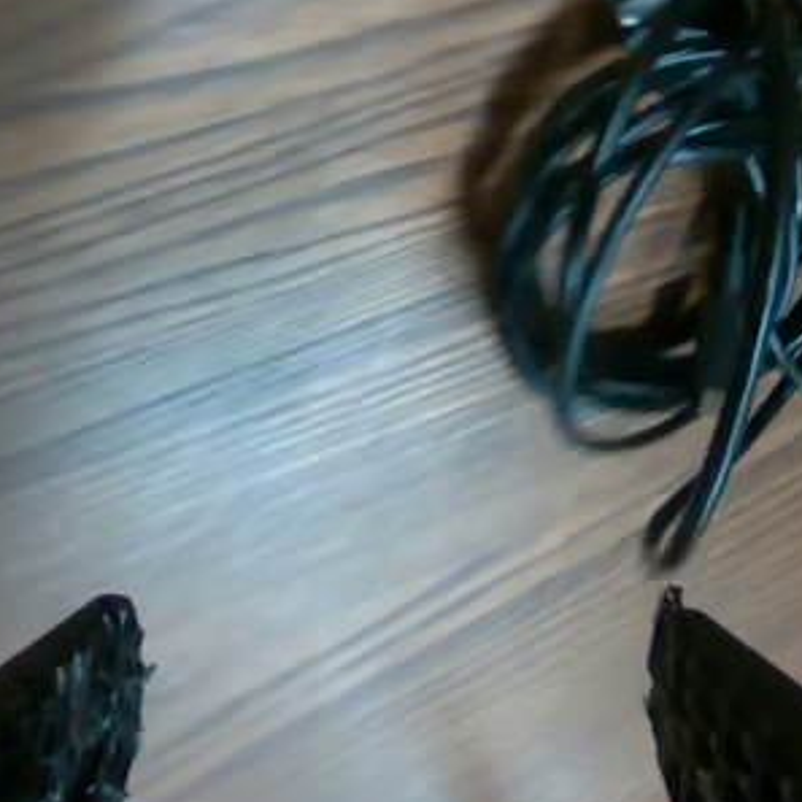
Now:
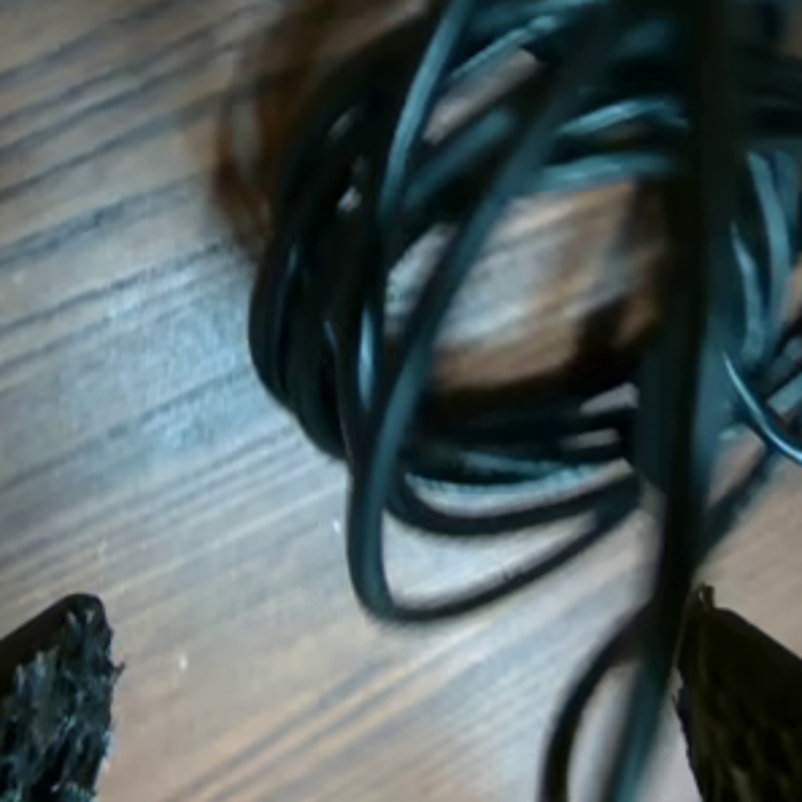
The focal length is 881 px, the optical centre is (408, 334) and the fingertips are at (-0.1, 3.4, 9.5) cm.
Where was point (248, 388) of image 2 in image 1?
[448, 307]
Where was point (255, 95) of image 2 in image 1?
[493, 109]
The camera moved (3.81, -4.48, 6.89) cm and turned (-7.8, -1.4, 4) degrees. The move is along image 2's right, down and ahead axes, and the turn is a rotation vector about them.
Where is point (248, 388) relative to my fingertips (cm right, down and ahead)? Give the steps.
In image 1: (448, 307)
Lens distortion: small
Corrected for the turn = (448, 307) rotated by (7.8, 1.4, -4) degrees = (464, 182)
Shift in x = 464 − 248 = 216 px
Pixels from centre = 464 − 408 = 56 px
Depth = (focal length × move right − pixels from centre × move ahead) ÷ shift = (881 × 3.81 − 56 × 6.89) ÷ 216 = (3356.61 − 385.84) ÷ 216 = 2970.77 ÷ 216 = 13.8 cm
Right of the camera = (x − centre x) × depth ÷ focal length = (248 − 408) × 13.8 ÷ 881 = -2.5 cm
Down from the camera = (y − centre y) × depth ÷ focal length = (388 − 334) × 13.8 ÷ 881 = 0.8 cm
Offset = (right, down, depth) − fingertips = (-2.5, 0.8, 13.8) − (-0.1, 3.4, 9.5) = (-2.4, -2.6, 4.3) cm
Would the fingertips close on that exact spot? no
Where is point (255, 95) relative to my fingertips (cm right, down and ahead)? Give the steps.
In image 1: (493, 109)
Lens distortion: small
Corrected for the turn = (493, 109) rotated by (7.8, 1.4, -4) degrees = (498, -31)
Shift in x = 498 − 255 = 243 px
Pixels from centre = 498 − 408 = 90 px
Depth = (focal length × move right − pixels from centre × move ahead) ÷ shift = (881 × 3.81 − 90 × 6.89) ÷ 243 = (3356.61 − 620.1) ÷ 243 = 2736.51 ÷ 243 = 11.3 cm
Right of the camera = (x − centre x) × depth ÷ focal length = (255 − 408) × 11.3 ÷ 881 = -2.0 cm
Down from the camera = (y − centre y) × depth ÷ focal length = (95 − 334) × 11.3 ÷ 881 = -3.1 cm
Offset = (right, down, depth) − fingertips = (-2.0, -3.1, 11.3) − (-0.1, 3.4, 9.5) = (-1.9, -6.5, 1.8) cm
Would the fingertips close on that exact spot? no
